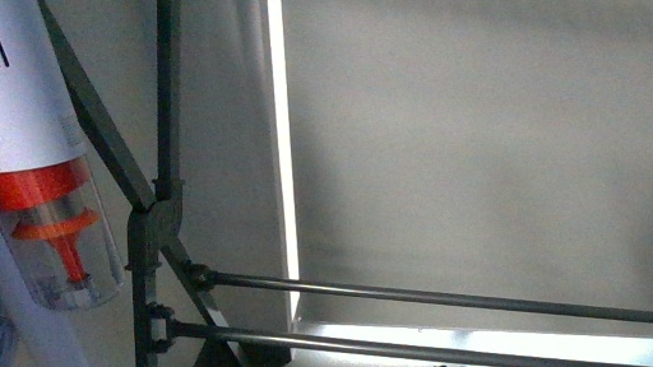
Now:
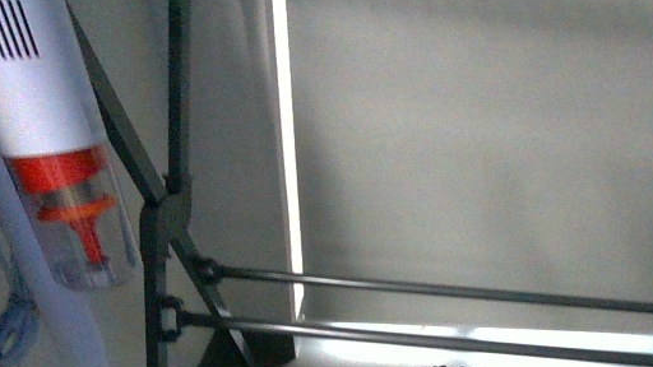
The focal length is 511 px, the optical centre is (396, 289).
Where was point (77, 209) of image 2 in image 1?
[55, 226]
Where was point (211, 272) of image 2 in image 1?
[203, 278]
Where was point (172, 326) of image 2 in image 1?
[163, 336]
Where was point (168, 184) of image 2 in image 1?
[158, 189]
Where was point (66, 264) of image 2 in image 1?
[45, 283]
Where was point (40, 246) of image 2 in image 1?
[16, 265]
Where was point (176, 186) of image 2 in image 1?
[166, 193]
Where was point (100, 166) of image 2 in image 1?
[79, 180]
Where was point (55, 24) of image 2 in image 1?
[27, 31]
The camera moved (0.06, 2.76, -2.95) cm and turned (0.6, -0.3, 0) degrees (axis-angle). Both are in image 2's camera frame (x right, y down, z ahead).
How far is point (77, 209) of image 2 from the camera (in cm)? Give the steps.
Match in image 1: (55, 226)
Lens distortion: small
Without the rotation = (55, 226) rotated by (-0.6, 0.3, 0) degrees = (59, 232)
Disparity in y = 232 - 209 = 23 px
Pixels from centre = 232 - 289 = -57 px
Depth = (focal length · move down - pixels from centre · move ahead) / disparity = (511 · 2.76 - (-57) · (-2.95)) / 23 = (1410.36 - 168.15) / 23 = 1242.21 / 23 = 54.0 cm
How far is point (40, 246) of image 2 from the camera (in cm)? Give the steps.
Match in image 1: (16, 265)
Lens distortion: small
Without the rotation = (16, 265) rotated by (-0.6, 0.3, 0) degrees = (20, 270)
Disparity in y = 270 - 246 = 24 px
Pixels from centre = 270 - 289 = -19 px
Depth = (focal length · move down - pixels from centre · move ahead) / disparity = (511 · 2.76 - (-19) · (-2.95)) / 24 = (1410.36 - 56.05) / 24 = 1354.31 / 24 = 56.4 cm
